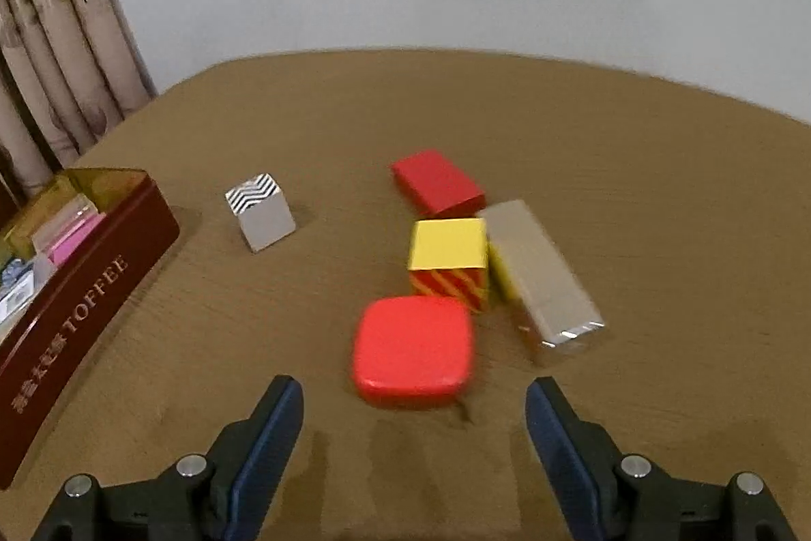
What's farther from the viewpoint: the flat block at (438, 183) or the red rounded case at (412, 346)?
flat block

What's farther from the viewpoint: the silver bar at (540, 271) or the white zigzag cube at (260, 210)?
white zigzag cube

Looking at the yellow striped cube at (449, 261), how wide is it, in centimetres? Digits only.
3.2

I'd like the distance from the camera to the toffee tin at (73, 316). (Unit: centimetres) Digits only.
19.1

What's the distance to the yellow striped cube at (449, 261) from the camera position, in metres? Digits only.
0.167

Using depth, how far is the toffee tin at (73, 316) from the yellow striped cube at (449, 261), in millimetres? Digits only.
223

